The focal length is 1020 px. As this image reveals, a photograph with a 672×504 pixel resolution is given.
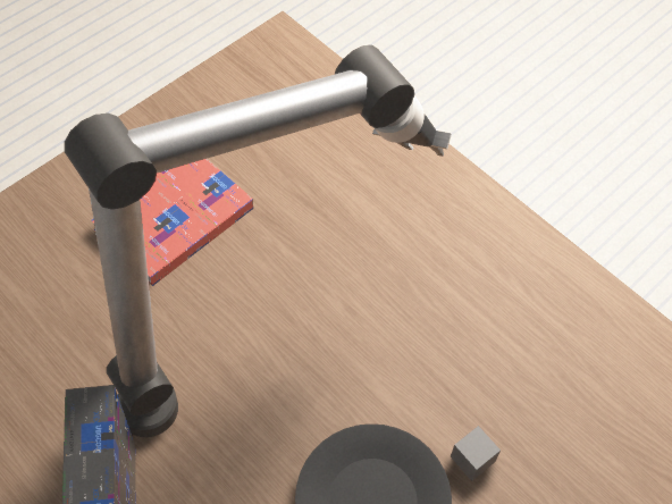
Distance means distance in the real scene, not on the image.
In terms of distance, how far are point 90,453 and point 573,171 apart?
173.8 cm

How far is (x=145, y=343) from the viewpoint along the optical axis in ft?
4.241

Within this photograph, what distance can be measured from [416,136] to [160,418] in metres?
0.544

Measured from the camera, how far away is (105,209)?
1.051 metres

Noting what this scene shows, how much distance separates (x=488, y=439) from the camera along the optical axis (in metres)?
1.443

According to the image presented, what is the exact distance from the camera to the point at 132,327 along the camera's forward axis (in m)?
1.247

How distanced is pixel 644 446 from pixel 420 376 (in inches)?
13.54

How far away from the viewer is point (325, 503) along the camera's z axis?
56.29 inches

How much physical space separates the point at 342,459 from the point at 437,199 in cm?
48.9

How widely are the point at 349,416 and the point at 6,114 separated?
5.213ft

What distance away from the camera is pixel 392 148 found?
177.2 cm

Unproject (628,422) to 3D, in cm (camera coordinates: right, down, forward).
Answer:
(43.5, 25.5, 151.4)

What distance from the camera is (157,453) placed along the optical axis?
4.813 ft

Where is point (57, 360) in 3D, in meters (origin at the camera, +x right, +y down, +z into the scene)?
(-0.414, 0.161, 1.539)

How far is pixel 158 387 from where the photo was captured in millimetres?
1381

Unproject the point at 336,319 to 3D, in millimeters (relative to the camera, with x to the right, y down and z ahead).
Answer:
(1, 105, 1590)

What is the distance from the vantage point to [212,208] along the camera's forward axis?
1.658 metres
